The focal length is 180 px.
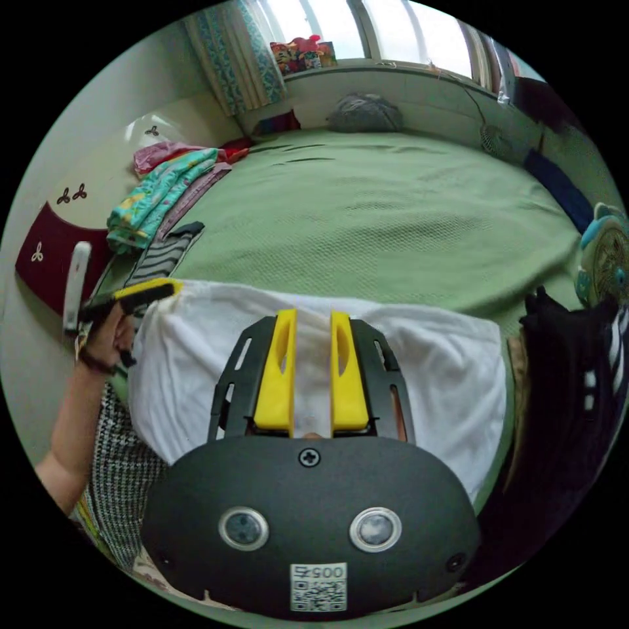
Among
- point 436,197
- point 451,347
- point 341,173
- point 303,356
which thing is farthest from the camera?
point 341,173

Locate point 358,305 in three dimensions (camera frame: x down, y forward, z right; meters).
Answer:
(-0.016, 0.216, 0.049)

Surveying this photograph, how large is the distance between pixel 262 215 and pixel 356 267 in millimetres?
257

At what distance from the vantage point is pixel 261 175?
0.508m

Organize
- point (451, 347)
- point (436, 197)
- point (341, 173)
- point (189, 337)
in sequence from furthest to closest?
point (341, 173) → point (436, 197) → point (189, 337) → point (451, 347)

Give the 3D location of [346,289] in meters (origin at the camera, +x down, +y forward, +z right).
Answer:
(-0.039, 0.241, 0.040)

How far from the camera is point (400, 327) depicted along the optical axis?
186 millimetres

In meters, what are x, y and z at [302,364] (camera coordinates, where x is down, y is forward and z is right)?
(0.052, 0.205, -0.017)

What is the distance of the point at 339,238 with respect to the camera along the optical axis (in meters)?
0.283

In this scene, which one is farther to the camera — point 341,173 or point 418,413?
point 341,173

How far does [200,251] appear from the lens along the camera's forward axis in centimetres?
35.3

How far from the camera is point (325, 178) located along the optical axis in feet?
1.311

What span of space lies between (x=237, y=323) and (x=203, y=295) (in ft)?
0.322

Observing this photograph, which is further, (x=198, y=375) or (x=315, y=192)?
(x=315, y=192)

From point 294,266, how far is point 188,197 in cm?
67.6

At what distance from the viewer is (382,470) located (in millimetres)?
41

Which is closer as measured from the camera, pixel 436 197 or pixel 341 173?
pixel 436 197

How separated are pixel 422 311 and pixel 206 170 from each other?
95.0 cm

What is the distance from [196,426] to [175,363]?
108 mm

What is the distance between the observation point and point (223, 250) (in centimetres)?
32.9

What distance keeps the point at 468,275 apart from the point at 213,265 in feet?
1.428

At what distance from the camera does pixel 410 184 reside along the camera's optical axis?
340mm

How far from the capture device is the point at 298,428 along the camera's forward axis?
7.22 inches
